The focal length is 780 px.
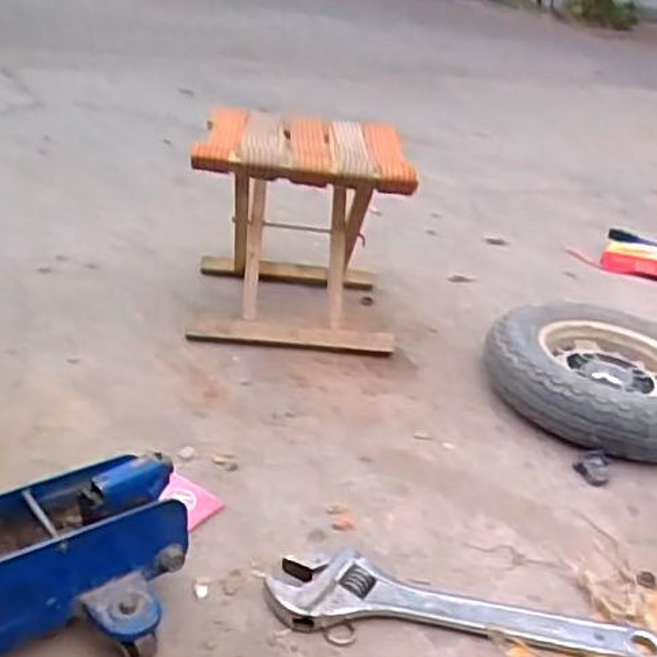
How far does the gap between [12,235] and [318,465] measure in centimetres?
83.0

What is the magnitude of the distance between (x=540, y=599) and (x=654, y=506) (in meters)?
0.23

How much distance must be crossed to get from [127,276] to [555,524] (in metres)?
0.79

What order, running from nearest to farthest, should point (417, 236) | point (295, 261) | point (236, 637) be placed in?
1. point (236, 637)
2. point (295, 261)
3. point (417, 236)

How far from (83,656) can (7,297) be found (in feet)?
2.29

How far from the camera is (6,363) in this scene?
1.02 meters

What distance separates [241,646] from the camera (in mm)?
675

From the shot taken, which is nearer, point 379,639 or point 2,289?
point 379,639

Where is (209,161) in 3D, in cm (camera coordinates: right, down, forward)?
(-15.4, -21.6, 101.4)

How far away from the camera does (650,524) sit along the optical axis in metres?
0.87

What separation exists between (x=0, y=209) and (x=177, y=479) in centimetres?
90.1

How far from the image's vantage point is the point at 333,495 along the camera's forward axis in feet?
2.84

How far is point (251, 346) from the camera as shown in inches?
44.26

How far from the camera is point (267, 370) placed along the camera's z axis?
42.79 inches

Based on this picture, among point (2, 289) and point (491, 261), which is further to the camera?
point (491, 261)

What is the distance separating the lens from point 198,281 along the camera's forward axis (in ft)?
4.33

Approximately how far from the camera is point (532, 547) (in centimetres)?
82.0

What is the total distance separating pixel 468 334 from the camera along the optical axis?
1.25m

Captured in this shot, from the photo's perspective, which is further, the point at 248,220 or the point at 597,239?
the point at 597,239

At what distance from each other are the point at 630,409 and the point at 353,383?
35.8cm

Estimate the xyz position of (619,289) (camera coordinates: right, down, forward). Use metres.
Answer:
(0.553, -0.074, 1.488)

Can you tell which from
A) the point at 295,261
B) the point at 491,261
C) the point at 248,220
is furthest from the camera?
the point at 491,261

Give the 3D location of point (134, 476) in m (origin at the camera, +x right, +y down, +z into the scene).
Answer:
(-0.164, 0.125, 0.656)
